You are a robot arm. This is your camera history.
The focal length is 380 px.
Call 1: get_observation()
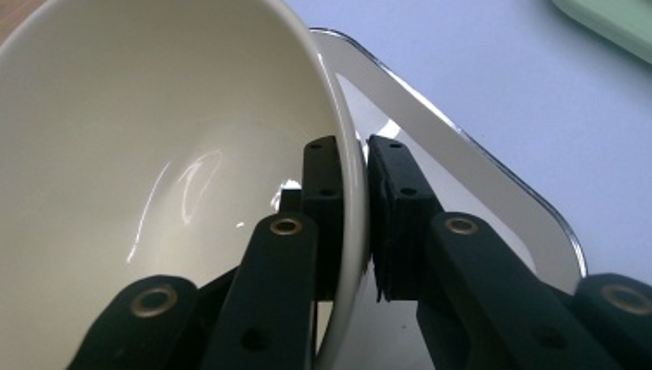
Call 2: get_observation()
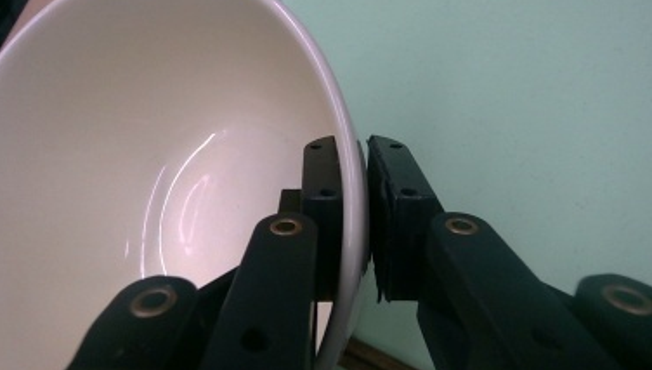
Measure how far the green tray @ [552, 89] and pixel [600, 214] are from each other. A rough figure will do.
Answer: 58 millimetres
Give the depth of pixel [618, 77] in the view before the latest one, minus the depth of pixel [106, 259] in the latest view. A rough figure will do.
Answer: -28 millimetres
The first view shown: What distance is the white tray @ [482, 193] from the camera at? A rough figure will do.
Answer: 134 millimetres
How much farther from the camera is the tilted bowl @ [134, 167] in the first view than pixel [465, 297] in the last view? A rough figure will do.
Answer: 110 millimetres
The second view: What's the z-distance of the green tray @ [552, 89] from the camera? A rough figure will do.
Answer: 164 millimetres
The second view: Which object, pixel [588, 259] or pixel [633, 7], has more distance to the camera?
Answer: Pixel [633, 7]
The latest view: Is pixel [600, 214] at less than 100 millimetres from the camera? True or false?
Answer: False
